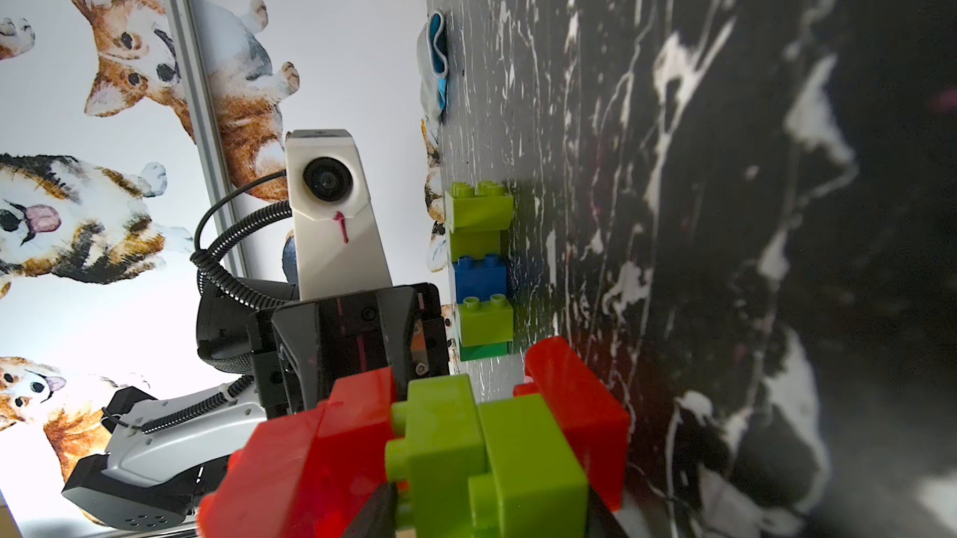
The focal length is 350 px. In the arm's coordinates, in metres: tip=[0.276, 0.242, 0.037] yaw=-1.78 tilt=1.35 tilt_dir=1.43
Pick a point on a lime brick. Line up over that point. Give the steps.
Lime brick: pixel (529, 497)
Where the gripper would land: (598, 477)
Offset right in the image ≈ 0.018 m, ignoring height (the point only appears left of the landing spot because of the viewpoint)
Offset up in the image ≈ 0.028 m, ignoring height (the point only appears below the landing spot because of the viewpoint)
Image right, in the arm's axes = (cos(yaw), sin(yaw)) = (cos(-1.78), sin(-1.78)) = (-0.208, -0.978)
Image up, in the arm's axes = (-sin(yaw), cos(yaw)) = (0.978, -0.208)
Move = offset right × image right + offset up × image up = 0.018 × (-0.208, -0.978) + 0.028 × (0.978, -0.208) = (0.024, -0.023) m
Goal = tip + move = (0.276, 0.242) + (0.024, -0.023) = (0.300, 0.219) m
Length of the move = √(0.024² + (-0.023)²) = 0.033 m
Lined up already (within 0.02 m)? 0.033 ≥ 0.02, so no
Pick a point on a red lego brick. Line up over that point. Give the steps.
Red lego brick: pixel (592, 418)
Where the gripper would land: (598, 477)
Offset right in the image ≈ 0.004 m
Offset up in the image ≈ 0.028 m
Image right, in the arm's axes = (cos(yaw), sin(yaw)) = (cos(-1.78), sin(-1.78)) = (-0.208, -0.978)
Image up, in the arm's axes = (-sin(yaw), cos(yaw)) = (0.978, -0.208)
Move = offset right × image right + offset up × image up = 0.004 × (-0.208, -0.978) + 0.028 × (0.978, -0.208) = (0.027, -0.010) m
Goal = tip + move = (0.276, 0.242) + (0.027, -0.010) = (0.303, 0.232) m
Length of the move = √(0.027² + (-0.010)²) = 0.029 m
Lined up already (within 0.02 m)? 0.029 ≥ 0.02, so no
